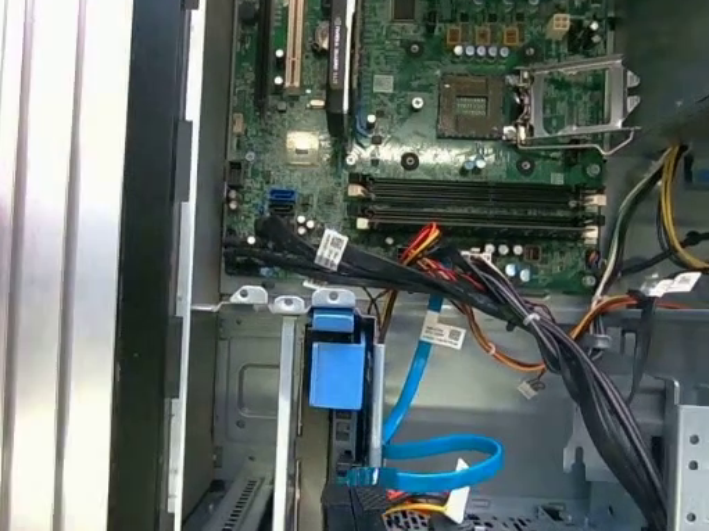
The disk at <336, 361> has a depth from the camera of twenty-two centimetres.
The disk at <336, 361> lies at a distance from the green motherboard at <430, 85> of about twenty-three centimetres.
A straight line from the surface at <92, 365> to the surface at <81, 115> would be eighteen centimetres long.
